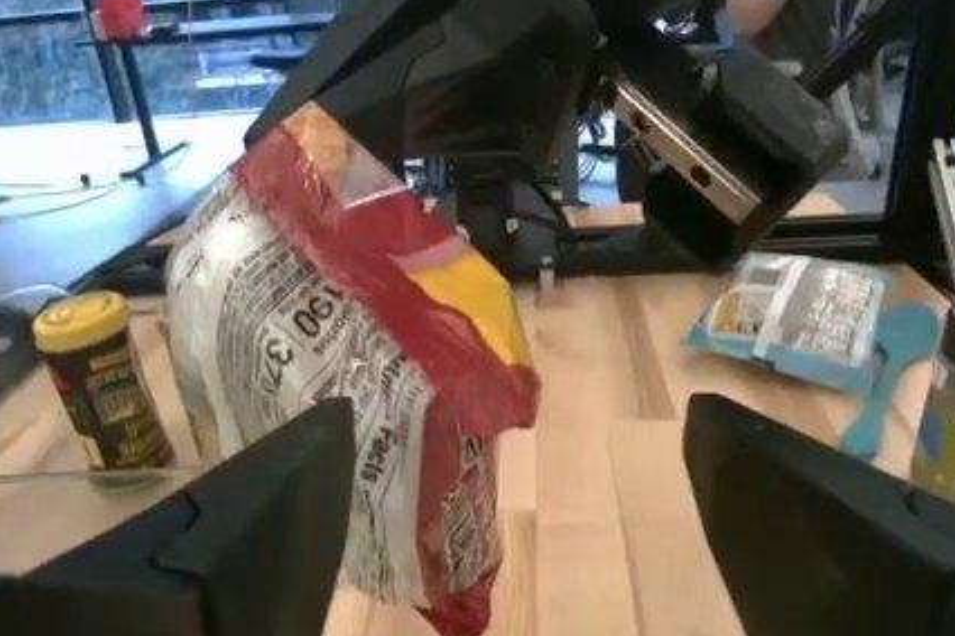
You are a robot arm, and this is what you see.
For the fingers to line up with the ramen packet at <335, 296>, the hand should shift 3.4 cm to the left.
In the gripper frame, the ramen packet at <335, 296>'s up/down displacement from the approach line is 1.0 cm up.
Ignoring sideways offset, the ramen packet at <335, 296> is ahead of the fingertips along the gripper's pointing direction by 2.7 cm.
